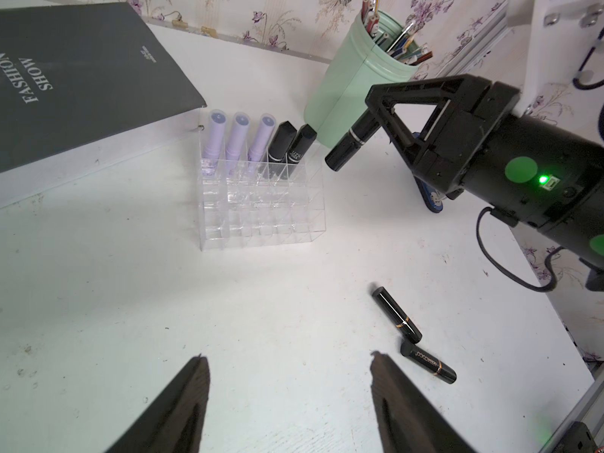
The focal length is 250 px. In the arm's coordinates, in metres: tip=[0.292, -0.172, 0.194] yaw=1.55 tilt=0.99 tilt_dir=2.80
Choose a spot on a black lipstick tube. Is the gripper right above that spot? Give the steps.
Black lipstick tube: at (406, 326)
Spot straight below the gripper: (209, 360)
Gap right in the picture ≈ 0.245 m
Gap up in the picture ≈ 0.034 m
Picture right, in the arm's axes = (cos(yaw), sin(yaw)) = (cos(1.55), sin(1.55)) = (0.021, 1.000)
Picture up, in the arm's axes = (-sin(yaw), cos(yaw)) = (-1.000, 0.021)
Move = gap right × picture right + gap up × picture up = 0.245 × (0.021, 1.000) + 0.034 × (-1.000, 0.021) = (-0.029, 0.246) m
New position = tip + move = (0.292, -0.172) + (-0.029, 0.246) = (0.263, 0.074) m
Distance to move = √((-0.029)² + 0.246²) = 0.248 m
Lined up (within 0.02 m)? 0.248 ≥ 0.02, so no
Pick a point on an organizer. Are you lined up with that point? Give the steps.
Organizer: at (260, 218)
Spot straight below the gripper: (209, 360)
Gap right in the picture ≈ 0.043 m
Gap up in the picture ≈ 0.152 m
Picture right, in the arm's axes = (cos(yaw), sin(yaw)) = (cos(1.55), sin(1.55)) = (0.021, 1.000)
Picture up, in the arm's axes = (-sin(yaw), cos(yaw)) = (-1.000, 0.021)
Move = gap right × picture right + gap up × picture up = 0.043 × (0.021, 1.000) + 0.152 × (-1.000, 0.021) = (-0.151, 0.046) m
New position = tip + move = (0.292, -0.172) + (-0.151, 0.046) = (0.141, -0.126) m
Distance to move = √((-0.151)² + 0.046²) = 0.158 m
Lined up (within 0.02 m)? 0.158 ≥ 0.02, so no
